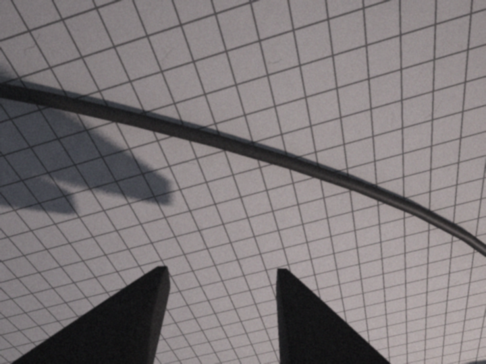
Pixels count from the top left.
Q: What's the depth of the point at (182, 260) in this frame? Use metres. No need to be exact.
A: The camera is separated from the point at (182, 260) by 0.14 m.
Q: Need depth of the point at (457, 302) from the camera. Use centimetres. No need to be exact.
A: The point at (457, 302) is at a depth of 17 cm.
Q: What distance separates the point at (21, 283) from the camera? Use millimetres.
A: From the lens, the point at (21, 283) is about 144 mm away.
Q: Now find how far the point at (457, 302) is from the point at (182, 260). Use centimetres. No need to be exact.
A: The distance of the point at (182, 260) from the point at (457, 302) is about 15 cm.
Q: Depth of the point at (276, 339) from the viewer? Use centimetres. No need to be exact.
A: The camera sees the point at (276, 339) at a depth of 18 cm.
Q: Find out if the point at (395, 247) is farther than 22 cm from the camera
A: No.
